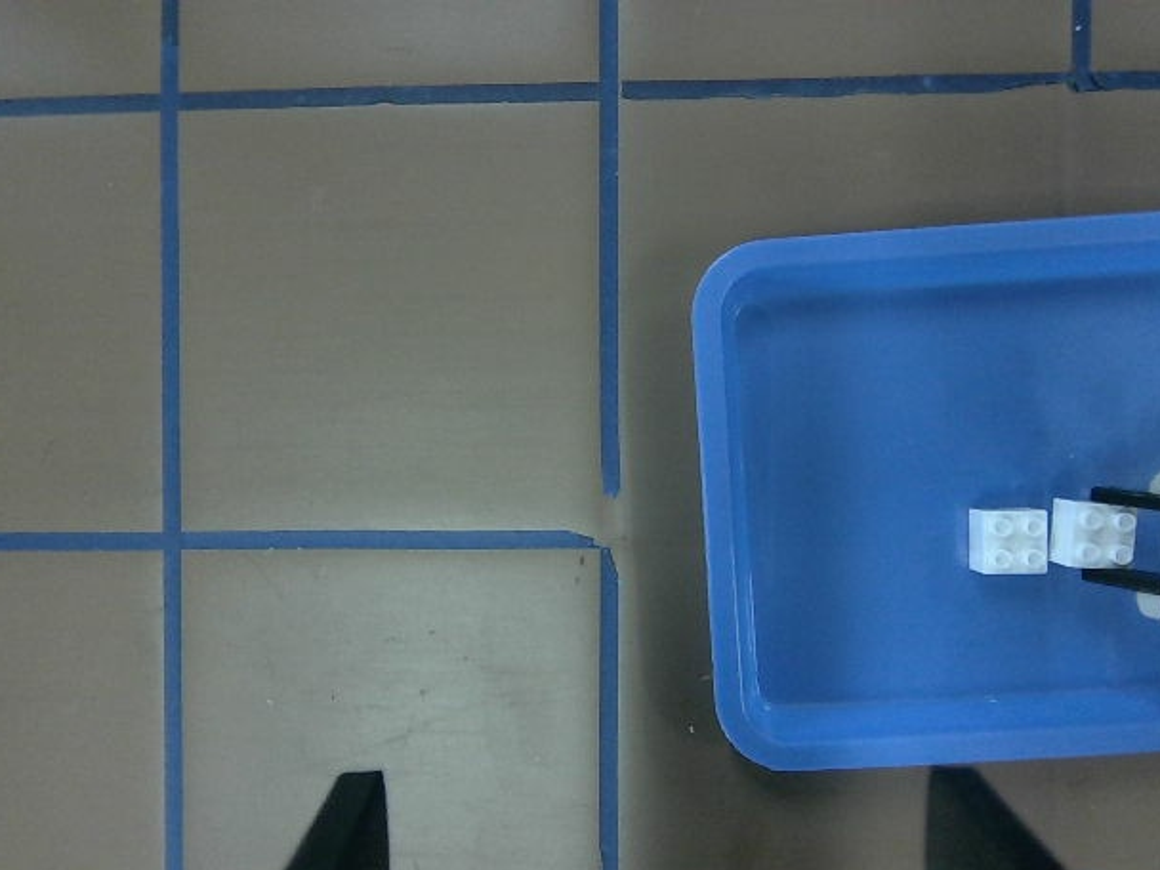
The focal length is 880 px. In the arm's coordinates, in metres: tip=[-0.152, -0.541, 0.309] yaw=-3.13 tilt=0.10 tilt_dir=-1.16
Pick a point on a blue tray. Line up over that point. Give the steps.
Blue tray: pixel (899, 380)
Where the gripper would land: (639, 557)
Offset right in the image ≈ 0.138 m
Offset up in the image ≈ 0.093 m
Image right, in the arm's axes = (cos(yaw), sin(yaw)) = (cos(-3.13), sin(-3.13)) = (-1.000, -0.012)
Image up, in the arm's axes = (-sin(yaw), cos(yaw)) = (0.012, -1.000)
Move = offset right * image right + offset up * image up = 0.138 * (-1.000, -0.012) + 0.093 * (0.012, -1.000) = (-0.137, -0.095) m
New position = tip + move = (-0.152, -0.541) + (-0.137, -0.095) = (-0.289, -0.636) m
Distance to move = sqrt((-0.137)^2 + (-0.095)^2) = 0.167 m
Lined up before the move (within 0.02 m)? 0.167 >= 0.02, so no
